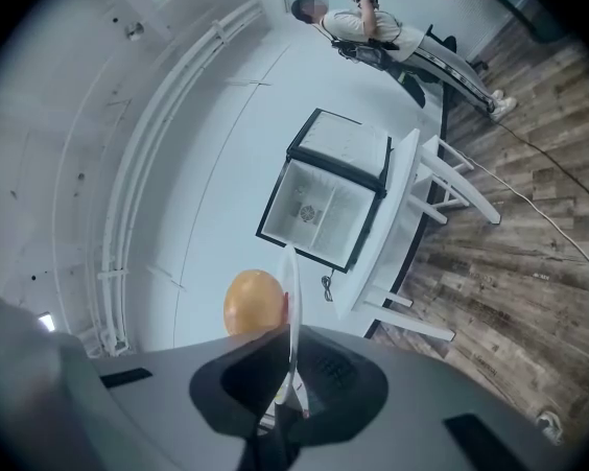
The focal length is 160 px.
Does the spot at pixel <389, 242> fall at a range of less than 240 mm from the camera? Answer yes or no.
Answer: No.
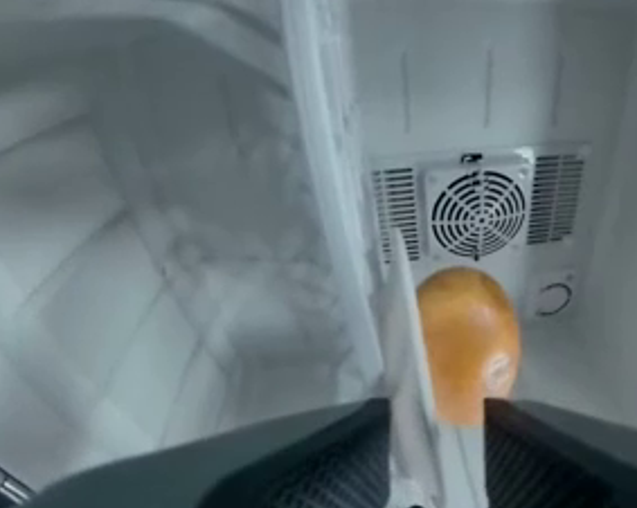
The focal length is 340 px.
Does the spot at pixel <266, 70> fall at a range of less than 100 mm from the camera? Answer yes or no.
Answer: No.
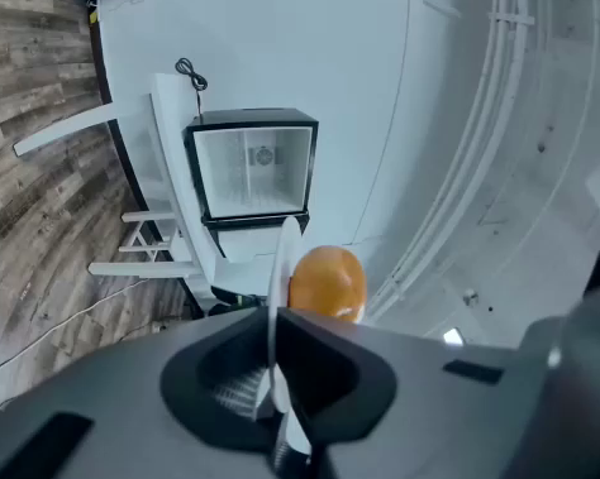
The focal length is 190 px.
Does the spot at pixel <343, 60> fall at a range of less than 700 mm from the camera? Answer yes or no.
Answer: No.
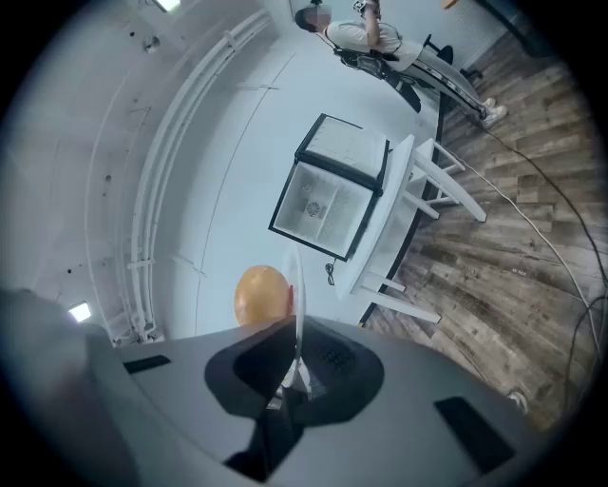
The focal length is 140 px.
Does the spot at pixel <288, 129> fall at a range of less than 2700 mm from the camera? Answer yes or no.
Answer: Yes.
